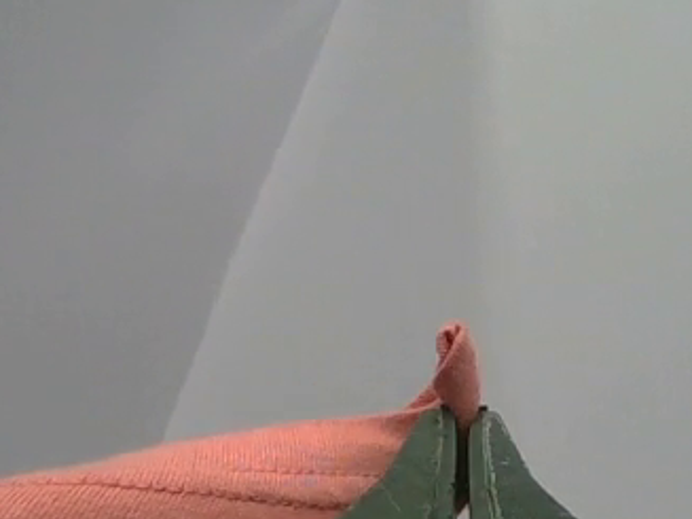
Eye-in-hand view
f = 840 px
| camera proximity point column 525, row 92 vs point column 242, row 238 | point column 525, row 92 |
| depth to point column 597, row 416 (millimetres) | 465 |
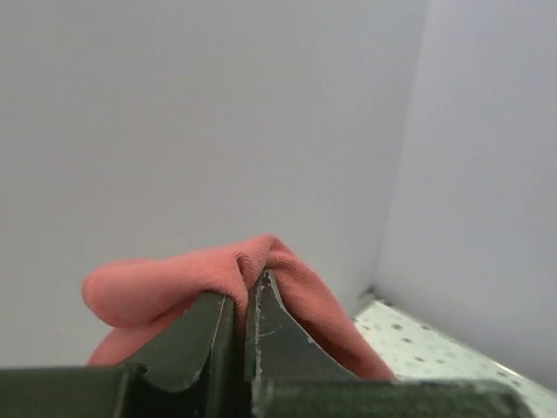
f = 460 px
| camera proximity point column 258, row 325 vs point column 299, row 404 | point column 299, row 404 |
| depth to point column 377, row 196 (millimetres) | 922 |
